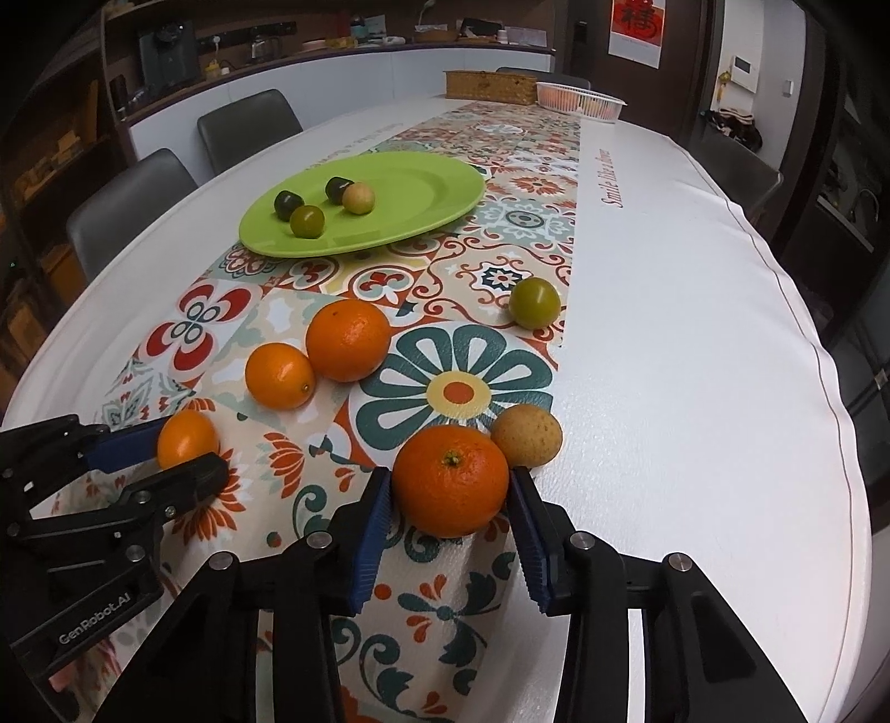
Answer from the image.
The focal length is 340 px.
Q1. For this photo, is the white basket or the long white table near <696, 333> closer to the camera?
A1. The long white table, it seems.

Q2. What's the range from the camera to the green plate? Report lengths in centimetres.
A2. The green plate sits about 27.2 cm away.

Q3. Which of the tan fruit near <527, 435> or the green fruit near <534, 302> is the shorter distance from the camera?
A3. I'd say the tan fruit.

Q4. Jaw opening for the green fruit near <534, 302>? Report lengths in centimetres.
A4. My estimate is 2.8 cm.

